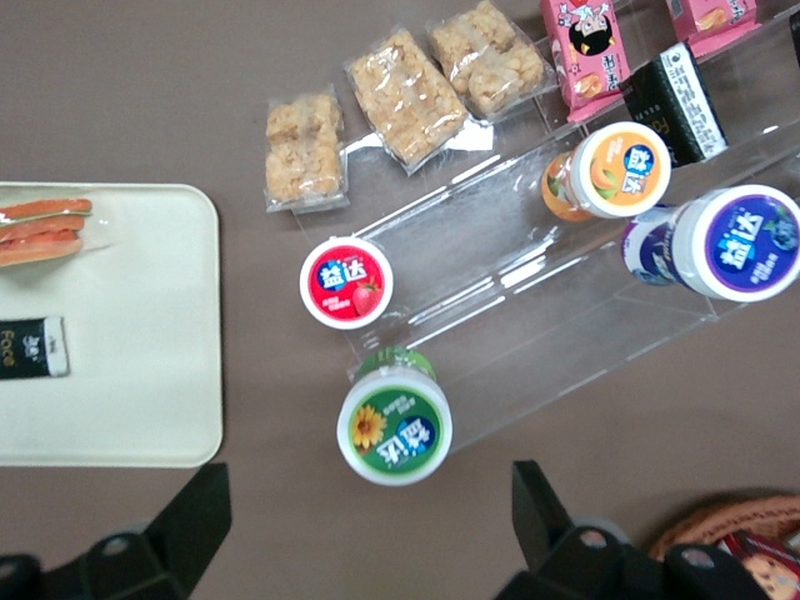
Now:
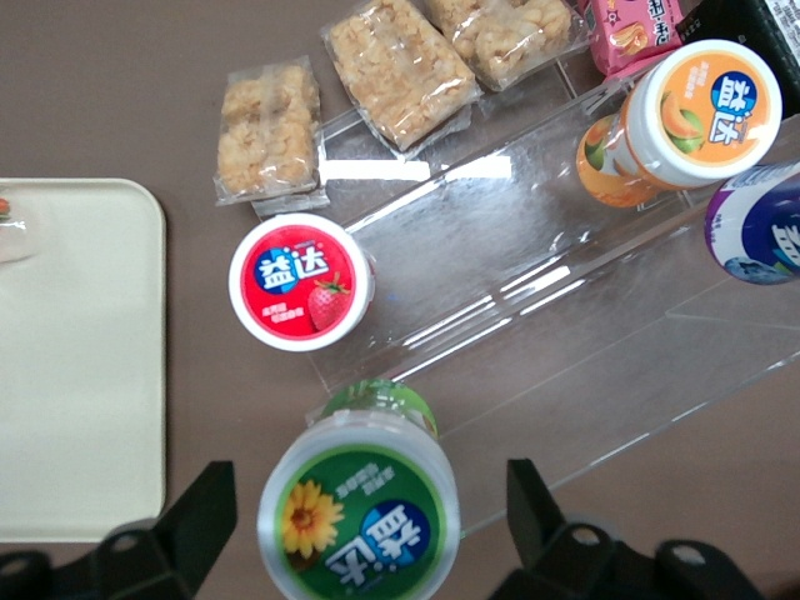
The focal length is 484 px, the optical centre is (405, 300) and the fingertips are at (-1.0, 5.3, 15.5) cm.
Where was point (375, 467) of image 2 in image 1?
[405, 398]
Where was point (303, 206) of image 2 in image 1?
[329, 207]
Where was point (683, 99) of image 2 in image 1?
[605, 163]
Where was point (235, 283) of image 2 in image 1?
[304, 283]
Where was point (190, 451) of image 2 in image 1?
[241, 398]
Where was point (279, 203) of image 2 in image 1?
[312, 207]
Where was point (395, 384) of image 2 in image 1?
[409, 350]
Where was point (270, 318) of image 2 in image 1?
[327, 306]
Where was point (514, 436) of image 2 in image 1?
[488, 386]
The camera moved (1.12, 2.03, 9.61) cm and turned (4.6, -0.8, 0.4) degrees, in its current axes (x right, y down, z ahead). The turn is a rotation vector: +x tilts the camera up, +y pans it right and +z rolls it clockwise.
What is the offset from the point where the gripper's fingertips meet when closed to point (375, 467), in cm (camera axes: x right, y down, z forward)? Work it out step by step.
Same point in image 1: (405, 398)
Lens distortion: small
Corrected for the turn = (405, 398) rotated by (-4.6, 0.8, -0.4) degrees = (413, 439)
Shift in x = 413 - 375 = 38 px
Pixels from centre = 413 - 405 = 8 px
Depth = (focal length × move right - pixels from centre × move ahead) / shift = (484 × 1.12 - 8 × 9.61) / 38 = (542.08 - 76.88) / 38 = 465.2 / 38 = 12.2 cm
Right of the camera = (x - centre x) × depth / focal length = (375 - 405) × 12.2 / 484 = -0.8 cm
Down from the camera = (y - centre y) × depth / focal length = (467 - 300) × 12.2 / 484 = 4.2 cm
Offset = (right, down, depth) - fingertips = (-0.8, 4.2, 12.2) - (-1.0, 5.3, 15.5) = (0.2, -1.1, -3.3) cm
If I closed now, would that point be between the fingertips? maybe
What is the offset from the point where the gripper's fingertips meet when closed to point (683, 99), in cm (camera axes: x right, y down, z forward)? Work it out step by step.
Same point in image 1: (605, 163)
Lens distortion: small
Corrected for the turn = (605, 163) rotated by (-4.6, 0.8, -0.4) degrees = (608, 202)
Shift in y = 202 - 99 = 103 px
Pixels from centre = 202 - 300 = -98 px
Depth = (focal length × move down - pixels from centre × move ahead) / shift = (484 × 2.03 - (-98) × 9.61) / 103 = (982.52 - (-941.78)) / 103 = 1924.3 / 103 = 18.7 cm
Right of the camera ≈ 10.9 cm
Down from the camera ≈ -7.9 cm
Offset = (right, down, depth) - fingertips = (10.9, -7.9, 18.7) - (-1.0, 5.3, 15.5) = (11.9, -13.2, 3.2) cm
If I closed now, would that point be between the fingertips? no
